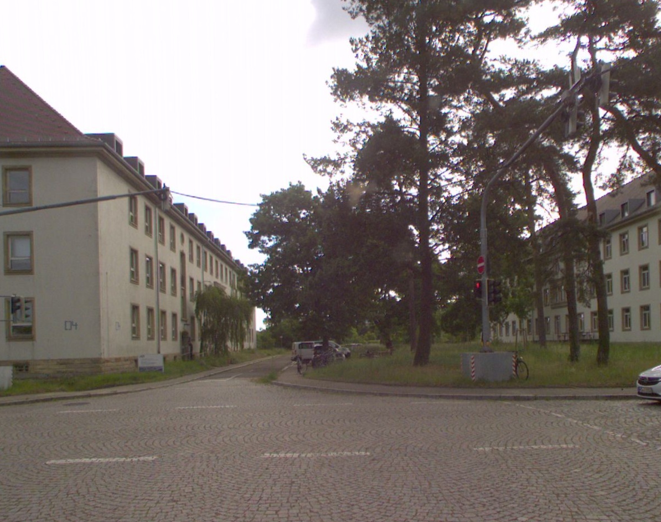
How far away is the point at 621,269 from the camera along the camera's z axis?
50508 millimetres

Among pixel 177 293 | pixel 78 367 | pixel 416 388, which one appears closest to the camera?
pixel 416 388

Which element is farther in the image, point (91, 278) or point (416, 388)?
point (91, 278)

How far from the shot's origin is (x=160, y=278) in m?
40.1

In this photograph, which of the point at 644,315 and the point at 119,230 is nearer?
the point at 119,230

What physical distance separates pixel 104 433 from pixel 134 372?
60.9 feet

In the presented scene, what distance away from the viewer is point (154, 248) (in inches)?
1515

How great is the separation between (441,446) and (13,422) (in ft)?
31.6

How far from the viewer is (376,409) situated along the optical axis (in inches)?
464

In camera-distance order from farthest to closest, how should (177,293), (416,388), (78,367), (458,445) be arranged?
(177,293) → (78,367) → (416,388) → (458,445)

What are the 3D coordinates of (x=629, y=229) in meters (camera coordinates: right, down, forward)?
(27.42, -2.72, 49.48)

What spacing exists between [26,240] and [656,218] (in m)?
46.5

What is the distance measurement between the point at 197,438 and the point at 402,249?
661 inches

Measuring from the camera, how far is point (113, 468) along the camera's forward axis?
668cm

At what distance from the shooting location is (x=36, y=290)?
93.6 ft

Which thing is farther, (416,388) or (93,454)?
(416,388)

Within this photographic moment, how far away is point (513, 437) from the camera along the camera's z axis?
7.86m

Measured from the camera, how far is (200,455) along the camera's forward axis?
7.23 metres

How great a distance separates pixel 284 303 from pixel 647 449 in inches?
1205

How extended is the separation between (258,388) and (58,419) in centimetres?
849

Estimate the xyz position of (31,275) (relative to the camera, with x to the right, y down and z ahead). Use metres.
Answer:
(-15.59, 0.87, 28.60)

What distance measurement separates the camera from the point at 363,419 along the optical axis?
1020 centimetres

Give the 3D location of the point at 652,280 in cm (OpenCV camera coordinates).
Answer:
(2758, 177, 4546)
